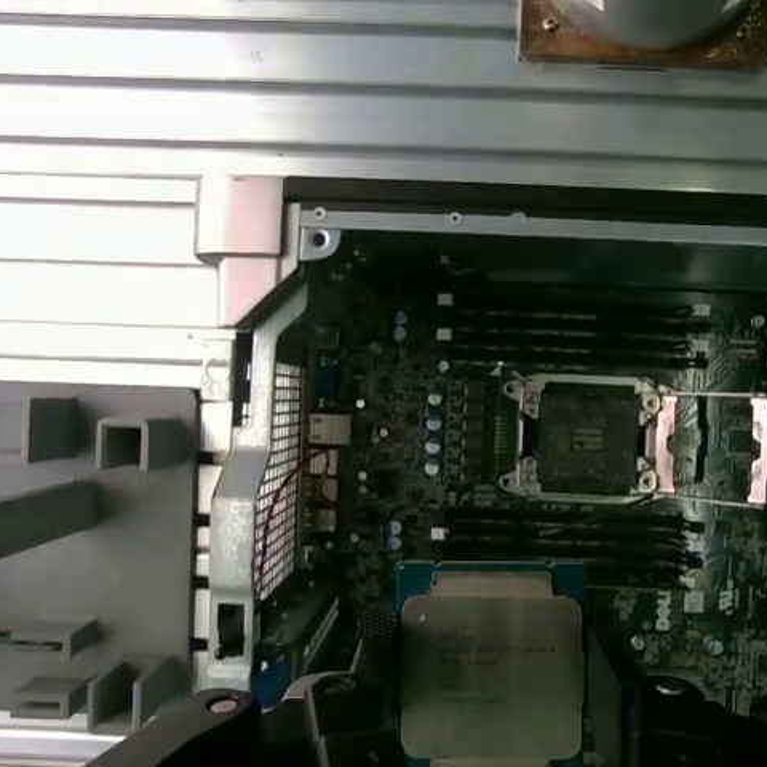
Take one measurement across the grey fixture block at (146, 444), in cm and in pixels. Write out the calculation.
Real size ≈ 4.9 cm
Edge pixels: (96, 444), (182, 444)
Size in the image = 182 - 96 = 86 px
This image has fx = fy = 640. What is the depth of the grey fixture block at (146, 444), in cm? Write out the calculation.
Distance = focal length * real size / size in the image = 640 * 4.9 / 86 = 36.5 cm
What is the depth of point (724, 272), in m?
0.31
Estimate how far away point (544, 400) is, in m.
0.38
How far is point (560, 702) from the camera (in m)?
0.15
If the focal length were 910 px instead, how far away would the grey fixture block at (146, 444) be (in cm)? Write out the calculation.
Distance = focal length * real size / size in the image = 910 * 4.9 / 86 = 51.8 cm
